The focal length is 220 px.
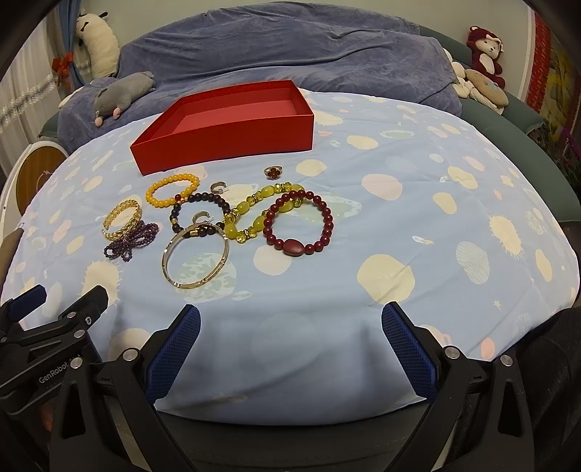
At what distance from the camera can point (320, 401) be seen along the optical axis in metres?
0.109

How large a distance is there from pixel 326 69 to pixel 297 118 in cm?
104.9

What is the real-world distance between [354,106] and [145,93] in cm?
123.2

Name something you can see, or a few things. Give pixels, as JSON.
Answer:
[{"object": "ring", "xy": [272, 172]}, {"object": "empty red box", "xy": [232, 120]}]

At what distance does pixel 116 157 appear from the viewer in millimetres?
318

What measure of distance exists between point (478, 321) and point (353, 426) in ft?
0.415

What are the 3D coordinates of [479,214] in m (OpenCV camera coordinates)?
(0.227, -0.036, 0.200)

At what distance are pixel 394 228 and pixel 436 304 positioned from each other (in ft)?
0.258

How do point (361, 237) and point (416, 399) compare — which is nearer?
point (416, 399)

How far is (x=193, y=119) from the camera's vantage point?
1.237 ft

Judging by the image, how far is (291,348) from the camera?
130 millimetres

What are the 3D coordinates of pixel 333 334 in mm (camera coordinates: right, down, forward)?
(27, 58, 135)

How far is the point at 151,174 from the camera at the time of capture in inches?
10.22

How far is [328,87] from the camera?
0.782 m

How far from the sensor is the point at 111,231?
0.197 metres

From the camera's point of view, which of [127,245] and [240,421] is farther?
[127,245]

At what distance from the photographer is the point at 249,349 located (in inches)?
5.11

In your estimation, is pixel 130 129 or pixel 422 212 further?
pixel 130 129
